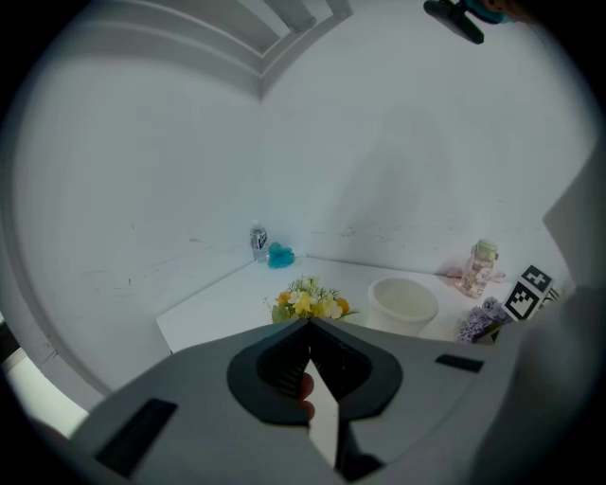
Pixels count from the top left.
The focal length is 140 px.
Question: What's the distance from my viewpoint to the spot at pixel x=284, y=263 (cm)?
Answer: ~59.4 cm.

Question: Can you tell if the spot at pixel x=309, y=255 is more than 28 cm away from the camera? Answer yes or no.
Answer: Yes.

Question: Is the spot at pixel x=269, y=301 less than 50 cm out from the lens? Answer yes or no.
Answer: Yes.

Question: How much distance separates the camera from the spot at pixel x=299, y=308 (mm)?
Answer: ~240 mm.

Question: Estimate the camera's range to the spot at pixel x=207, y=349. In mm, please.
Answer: ~57 mm.

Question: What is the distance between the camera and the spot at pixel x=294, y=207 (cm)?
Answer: ~64.0 cm.

